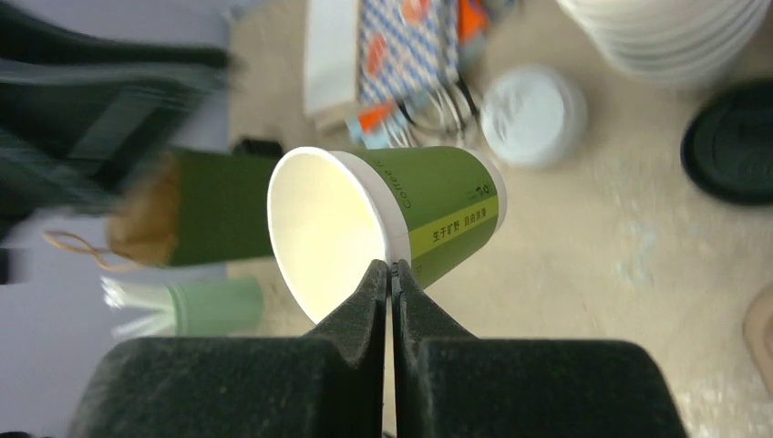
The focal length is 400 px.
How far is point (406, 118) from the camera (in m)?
0.481
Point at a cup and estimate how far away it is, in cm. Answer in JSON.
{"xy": [385, 204], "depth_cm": 14.6}
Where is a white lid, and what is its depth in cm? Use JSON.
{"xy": [532, 114], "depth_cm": 36.0}
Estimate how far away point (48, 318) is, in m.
0.661
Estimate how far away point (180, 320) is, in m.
0.644
